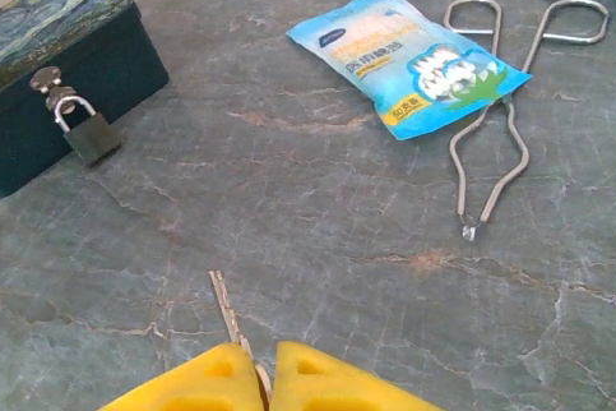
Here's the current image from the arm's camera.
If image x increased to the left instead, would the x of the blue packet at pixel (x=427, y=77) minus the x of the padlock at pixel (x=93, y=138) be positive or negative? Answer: negative
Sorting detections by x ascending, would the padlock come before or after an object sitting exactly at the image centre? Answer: before
